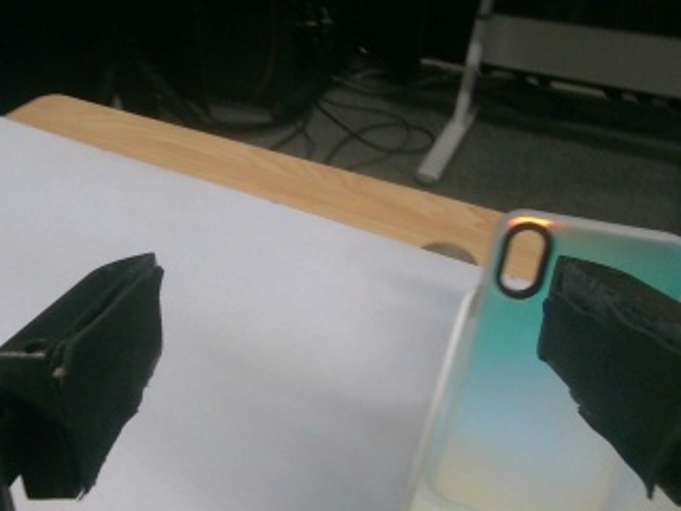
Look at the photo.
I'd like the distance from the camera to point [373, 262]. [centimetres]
36 centimetres
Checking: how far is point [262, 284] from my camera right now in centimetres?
34 centimetres
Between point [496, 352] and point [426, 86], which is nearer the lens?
point [496, 352]
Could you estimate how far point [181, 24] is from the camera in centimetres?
131 centimetres
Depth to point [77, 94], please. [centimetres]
139 centimetres
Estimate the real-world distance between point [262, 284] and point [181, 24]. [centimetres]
126 centimetres
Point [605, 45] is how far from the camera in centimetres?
139 centimetres
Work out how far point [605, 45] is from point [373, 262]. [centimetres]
141 centimetres
